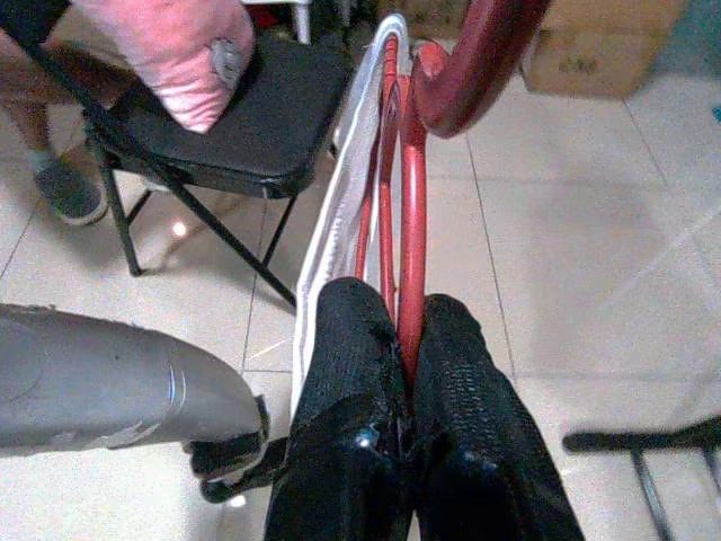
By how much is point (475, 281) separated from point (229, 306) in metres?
0.554

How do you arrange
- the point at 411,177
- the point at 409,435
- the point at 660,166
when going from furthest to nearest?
the point at 660,166, the point at 411,177, the point at 409,435

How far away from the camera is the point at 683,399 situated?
896 mm

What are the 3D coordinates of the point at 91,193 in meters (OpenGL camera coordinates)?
(-0.674, 0.185, -1.123)

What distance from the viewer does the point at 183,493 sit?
0.796 meters

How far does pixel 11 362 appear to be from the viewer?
9.75 inches

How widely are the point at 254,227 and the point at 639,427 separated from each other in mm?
937

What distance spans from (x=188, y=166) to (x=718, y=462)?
3.497 feet

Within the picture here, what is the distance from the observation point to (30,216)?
110.8 centimetres

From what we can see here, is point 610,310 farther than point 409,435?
Yes

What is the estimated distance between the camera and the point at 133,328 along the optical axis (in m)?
0.348

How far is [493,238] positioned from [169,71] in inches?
30.38

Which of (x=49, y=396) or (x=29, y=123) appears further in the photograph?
(x=29, y=123)

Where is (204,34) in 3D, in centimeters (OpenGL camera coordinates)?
(-23.1, 34.3, -66.1)

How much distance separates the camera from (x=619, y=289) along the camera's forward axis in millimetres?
1028

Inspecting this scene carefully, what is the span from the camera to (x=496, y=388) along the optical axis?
6.7cm

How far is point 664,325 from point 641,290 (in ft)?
0.294

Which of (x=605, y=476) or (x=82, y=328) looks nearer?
(x=82, y=328)

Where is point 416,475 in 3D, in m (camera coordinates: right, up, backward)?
(0.008, -0.028, -0.062)

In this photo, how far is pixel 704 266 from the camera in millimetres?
1074

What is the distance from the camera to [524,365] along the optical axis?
914 millimetres

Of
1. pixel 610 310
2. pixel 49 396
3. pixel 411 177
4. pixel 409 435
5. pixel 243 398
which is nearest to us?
pixel 409 435

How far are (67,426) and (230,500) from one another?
0.600 meters
